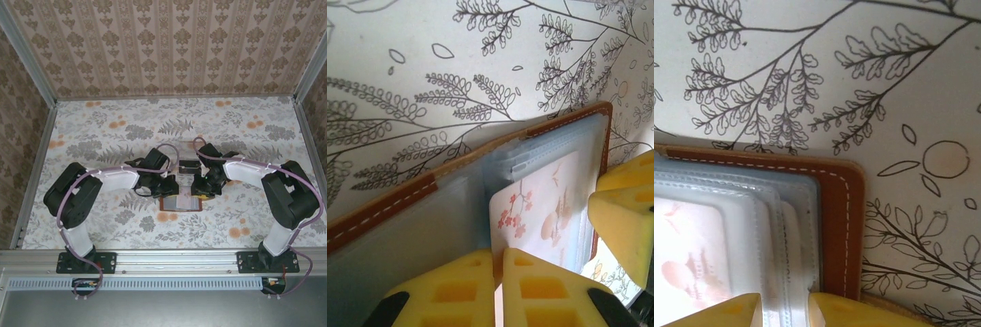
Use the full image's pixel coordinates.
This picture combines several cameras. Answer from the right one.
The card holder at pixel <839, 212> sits 4 cm from the gripper's fingertips.
